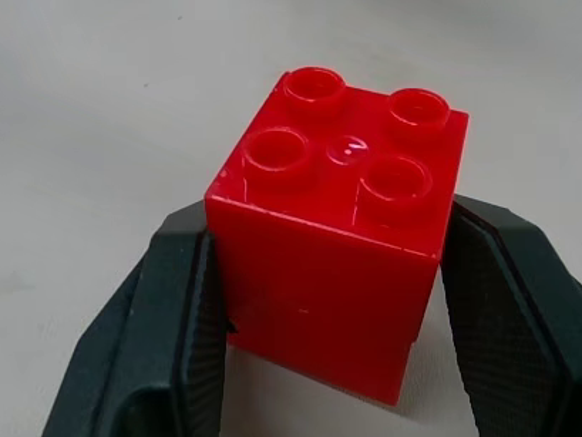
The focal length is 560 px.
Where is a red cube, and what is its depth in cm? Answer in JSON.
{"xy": [329, 199], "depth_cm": 7.8}
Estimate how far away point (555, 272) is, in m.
0.07
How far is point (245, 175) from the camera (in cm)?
8.2
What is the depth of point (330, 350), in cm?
9.2
